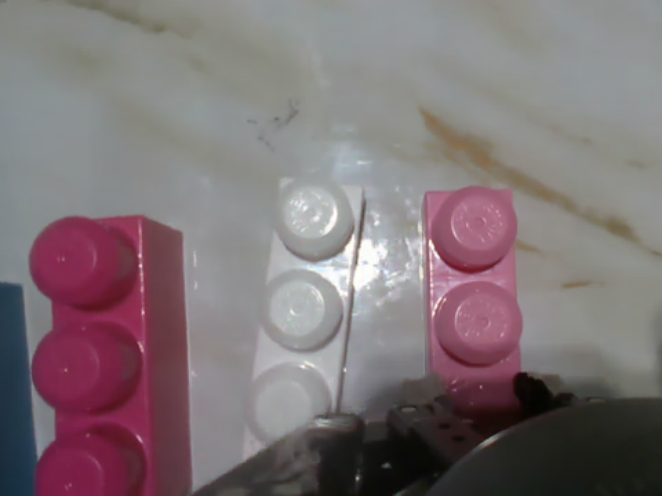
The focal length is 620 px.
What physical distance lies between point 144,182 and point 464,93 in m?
0.146

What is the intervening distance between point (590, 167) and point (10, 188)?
0.831 ft

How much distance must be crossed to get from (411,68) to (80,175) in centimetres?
15.3

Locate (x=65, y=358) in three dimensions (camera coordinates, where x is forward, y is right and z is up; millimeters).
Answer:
(204, -84, -35)

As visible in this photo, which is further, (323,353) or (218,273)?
(218,273)

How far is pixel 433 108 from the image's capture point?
27.4 cm

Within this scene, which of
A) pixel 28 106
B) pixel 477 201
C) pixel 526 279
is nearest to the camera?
pixel 477 201

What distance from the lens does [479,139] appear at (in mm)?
272

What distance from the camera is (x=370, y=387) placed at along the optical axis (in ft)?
0.871

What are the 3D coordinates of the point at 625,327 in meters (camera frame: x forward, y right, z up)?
(0.261, 0.126, -0.034)

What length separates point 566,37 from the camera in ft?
0.897

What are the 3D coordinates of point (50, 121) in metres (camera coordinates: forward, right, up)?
(0.284, -0.123, 0.055)

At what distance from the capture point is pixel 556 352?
0.861 feet

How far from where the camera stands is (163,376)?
0.236 metres

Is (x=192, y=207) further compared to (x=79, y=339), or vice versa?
(x=192, y=207)

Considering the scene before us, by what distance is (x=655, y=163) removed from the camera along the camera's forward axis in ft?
0.874

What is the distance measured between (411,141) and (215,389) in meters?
0.136

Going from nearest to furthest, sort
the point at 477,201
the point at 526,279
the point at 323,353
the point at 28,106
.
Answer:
the point at 477,201 → the point at 323,353 → the point at 526,279 → the point at 28,106

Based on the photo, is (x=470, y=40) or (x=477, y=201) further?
(x=470, y=40)

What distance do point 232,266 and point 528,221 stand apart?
0.428 ft

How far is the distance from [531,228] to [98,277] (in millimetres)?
174

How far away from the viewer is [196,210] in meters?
0.277

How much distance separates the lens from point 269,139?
0.278m
